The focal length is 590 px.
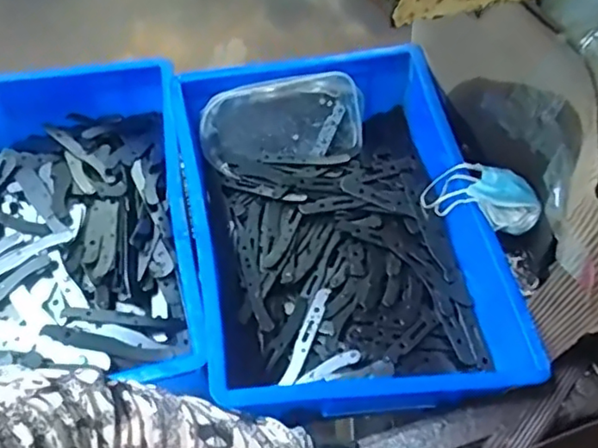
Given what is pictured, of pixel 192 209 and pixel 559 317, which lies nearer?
pixel 559 317

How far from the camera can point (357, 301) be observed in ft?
2.108

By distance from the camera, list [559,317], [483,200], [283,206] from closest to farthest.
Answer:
[559,317] < [483,200] < [283,206]

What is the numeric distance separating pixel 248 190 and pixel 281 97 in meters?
0.120

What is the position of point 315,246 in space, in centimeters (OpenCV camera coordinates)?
(1.9, 2.6, 67.5)

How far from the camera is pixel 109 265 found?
24.11 inches

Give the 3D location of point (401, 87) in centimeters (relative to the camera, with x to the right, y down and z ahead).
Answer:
(13.2, -17.6, 76.3)

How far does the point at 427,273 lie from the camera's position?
65.2cm

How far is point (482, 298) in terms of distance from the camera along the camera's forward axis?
61.8cm

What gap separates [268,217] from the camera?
690 millimetres

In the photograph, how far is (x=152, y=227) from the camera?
25.58 inches

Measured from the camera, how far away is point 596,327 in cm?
48.2

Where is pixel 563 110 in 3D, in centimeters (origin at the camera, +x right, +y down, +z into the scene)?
(22.6, -9.7, 50.6)

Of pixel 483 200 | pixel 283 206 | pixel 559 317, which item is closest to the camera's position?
pixel 559 317

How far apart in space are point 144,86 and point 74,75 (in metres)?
0.086

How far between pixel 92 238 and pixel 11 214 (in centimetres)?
9.4

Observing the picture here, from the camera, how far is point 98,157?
2.273ft

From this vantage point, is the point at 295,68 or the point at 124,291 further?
the point at 295,68

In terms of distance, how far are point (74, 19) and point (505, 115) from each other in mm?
1750

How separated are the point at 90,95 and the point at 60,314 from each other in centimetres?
30.0

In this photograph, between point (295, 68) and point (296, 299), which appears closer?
point (296, 299)

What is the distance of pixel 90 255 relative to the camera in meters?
0.617

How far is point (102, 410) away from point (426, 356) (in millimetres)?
428
